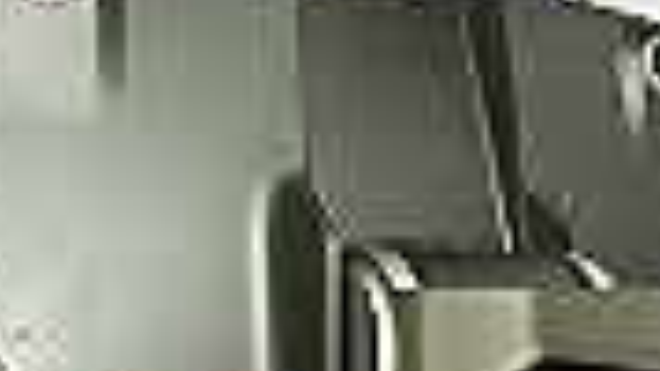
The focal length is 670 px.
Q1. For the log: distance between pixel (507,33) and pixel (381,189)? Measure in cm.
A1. 17.5 centimetres

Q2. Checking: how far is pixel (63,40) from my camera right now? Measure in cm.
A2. 42.2 centimetres

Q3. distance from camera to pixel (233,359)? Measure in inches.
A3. 16.0 inches

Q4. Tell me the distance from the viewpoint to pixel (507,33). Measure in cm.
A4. 57.2 centimetres

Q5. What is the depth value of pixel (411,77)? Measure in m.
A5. 0.569 metres

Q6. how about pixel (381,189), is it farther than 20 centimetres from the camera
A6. yes

